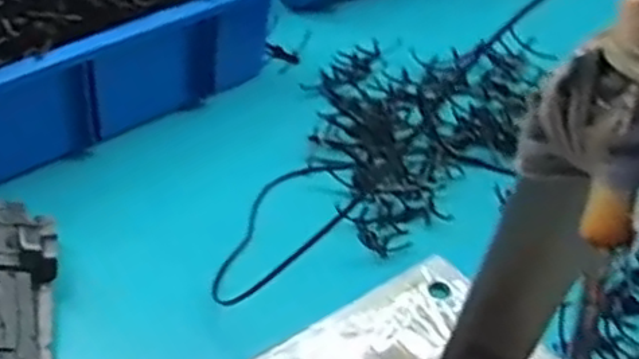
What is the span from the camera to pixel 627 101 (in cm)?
37.5

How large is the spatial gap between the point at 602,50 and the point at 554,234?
0.131 meters

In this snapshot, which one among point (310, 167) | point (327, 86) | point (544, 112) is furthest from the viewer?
point (327, 86)

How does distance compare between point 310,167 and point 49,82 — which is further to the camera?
point 310,167

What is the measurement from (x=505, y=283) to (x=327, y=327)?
13.3 centimetres

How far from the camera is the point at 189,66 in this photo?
69.1 centimetres

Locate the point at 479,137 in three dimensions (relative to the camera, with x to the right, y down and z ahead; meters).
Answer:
(0.138, -0.034, 0.717)

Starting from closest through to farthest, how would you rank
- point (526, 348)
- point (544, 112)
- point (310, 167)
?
point (544, 112) → point (526, 348) → point (310, 167)

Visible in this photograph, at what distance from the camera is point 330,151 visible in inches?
27.35

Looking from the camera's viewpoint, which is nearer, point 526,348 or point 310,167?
point 526,348

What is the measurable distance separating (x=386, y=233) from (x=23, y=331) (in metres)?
0.302

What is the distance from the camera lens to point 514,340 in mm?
511

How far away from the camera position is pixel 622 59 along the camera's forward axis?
0.378 meters

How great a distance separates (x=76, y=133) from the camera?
654 millimetres

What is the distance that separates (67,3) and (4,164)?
0.469 ft

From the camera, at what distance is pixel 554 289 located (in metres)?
0.497

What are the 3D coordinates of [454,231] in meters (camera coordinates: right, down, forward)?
(0.106, 0.045, 0.640)

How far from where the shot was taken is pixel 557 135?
0.395m

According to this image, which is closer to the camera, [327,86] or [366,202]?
[366,202]

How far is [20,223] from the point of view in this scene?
1.793 feet

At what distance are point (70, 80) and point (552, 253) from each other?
1.282ft

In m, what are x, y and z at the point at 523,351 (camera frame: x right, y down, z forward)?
(0.132, 0.115, 0.513)

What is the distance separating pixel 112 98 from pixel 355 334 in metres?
0.297
